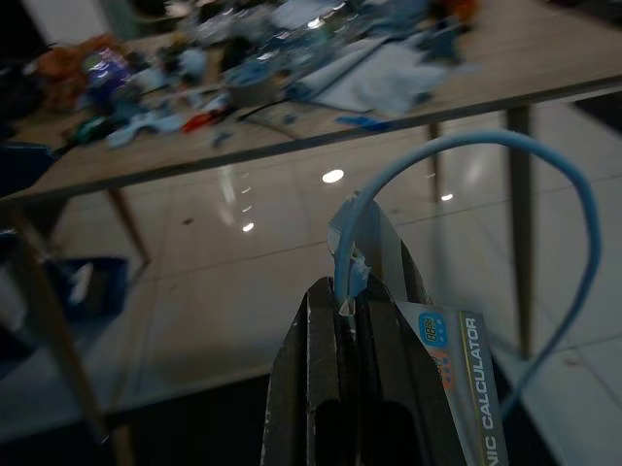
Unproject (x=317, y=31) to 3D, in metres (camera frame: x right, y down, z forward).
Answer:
(0.007, -0.323, 0.645)

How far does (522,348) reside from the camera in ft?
2.94

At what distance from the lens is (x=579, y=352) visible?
89.8 cm

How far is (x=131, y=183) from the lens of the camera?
501mm

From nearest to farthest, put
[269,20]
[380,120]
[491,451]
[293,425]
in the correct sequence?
[293,425] → [491,451] → [380,120] → [269,20]

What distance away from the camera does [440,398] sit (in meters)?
0.07

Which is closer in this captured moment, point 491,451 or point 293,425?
point 293,425

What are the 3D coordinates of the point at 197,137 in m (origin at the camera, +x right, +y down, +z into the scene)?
(-0.154, -0.121, 0.523)

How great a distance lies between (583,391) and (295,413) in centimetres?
101.6

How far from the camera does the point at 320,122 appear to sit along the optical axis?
50.7cm

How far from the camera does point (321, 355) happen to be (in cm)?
7.3

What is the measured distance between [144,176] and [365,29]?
0.43 meters

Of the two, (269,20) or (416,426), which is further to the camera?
(269,20)

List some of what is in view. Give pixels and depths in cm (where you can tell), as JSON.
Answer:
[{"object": "printed paper tag", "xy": [456, 375], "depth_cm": 10.0}, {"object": "thin pale-blue cable", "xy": [457, 142]}]

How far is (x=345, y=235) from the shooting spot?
92 mm

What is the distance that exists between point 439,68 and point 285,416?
0.56 meters

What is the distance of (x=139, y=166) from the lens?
1.625ft

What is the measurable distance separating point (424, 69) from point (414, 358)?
0.53 m
